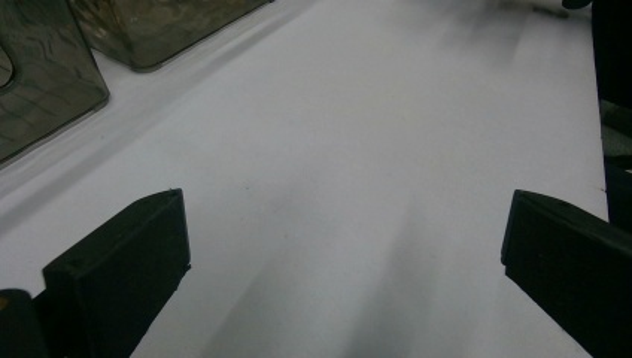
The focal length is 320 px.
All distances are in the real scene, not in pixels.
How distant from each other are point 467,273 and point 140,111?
185 millimetres

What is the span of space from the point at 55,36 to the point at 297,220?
13.3 centimetres

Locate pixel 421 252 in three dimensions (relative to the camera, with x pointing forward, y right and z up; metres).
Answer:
(0.144, 0.047, -0.033)

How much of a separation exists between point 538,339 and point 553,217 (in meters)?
0.09

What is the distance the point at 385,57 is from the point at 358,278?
6.85 inches

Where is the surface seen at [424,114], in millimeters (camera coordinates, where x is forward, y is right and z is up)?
(205, 69, 41)

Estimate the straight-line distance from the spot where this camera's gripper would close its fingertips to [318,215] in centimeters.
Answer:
3.8

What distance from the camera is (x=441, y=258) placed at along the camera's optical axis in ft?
0.47

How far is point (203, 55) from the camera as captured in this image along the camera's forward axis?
216 mm

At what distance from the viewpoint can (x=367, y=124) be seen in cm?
19.3

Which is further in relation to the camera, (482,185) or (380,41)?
(380,41)

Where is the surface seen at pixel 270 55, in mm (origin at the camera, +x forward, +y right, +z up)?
(225, -32, 86)

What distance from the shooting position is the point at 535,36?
29.5cm

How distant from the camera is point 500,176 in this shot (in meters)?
0.18

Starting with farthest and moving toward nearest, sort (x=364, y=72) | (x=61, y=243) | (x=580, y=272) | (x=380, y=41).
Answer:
(x=380, y=41), (x=364, y=72), (x=61, y=243), (x=580, y=272)

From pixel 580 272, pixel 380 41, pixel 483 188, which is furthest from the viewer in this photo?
pixel 380 41

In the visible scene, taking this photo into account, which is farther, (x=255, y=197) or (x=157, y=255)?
(x=255, y=197)

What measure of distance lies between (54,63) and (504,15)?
366 millimetres

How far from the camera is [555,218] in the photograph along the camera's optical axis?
69 millimetres

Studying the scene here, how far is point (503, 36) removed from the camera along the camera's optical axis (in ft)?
0.94

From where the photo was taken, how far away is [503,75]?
246 mm

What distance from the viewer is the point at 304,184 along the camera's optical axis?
16.0 cm

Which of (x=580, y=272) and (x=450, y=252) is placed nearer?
(x=580, y=272)

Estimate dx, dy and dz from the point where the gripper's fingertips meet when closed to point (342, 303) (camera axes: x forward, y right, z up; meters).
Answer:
(0.013, 0.001, -0.041)

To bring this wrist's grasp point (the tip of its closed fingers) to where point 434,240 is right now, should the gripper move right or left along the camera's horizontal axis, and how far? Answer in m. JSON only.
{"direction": "right", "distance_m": 0.045}

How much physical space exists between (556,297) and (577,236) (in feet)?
0.05

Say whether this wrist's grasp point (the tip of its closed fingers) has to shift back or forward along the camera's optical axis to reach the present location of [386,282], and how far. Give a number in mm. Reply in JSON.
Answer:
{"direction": "forward", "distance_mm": 20}
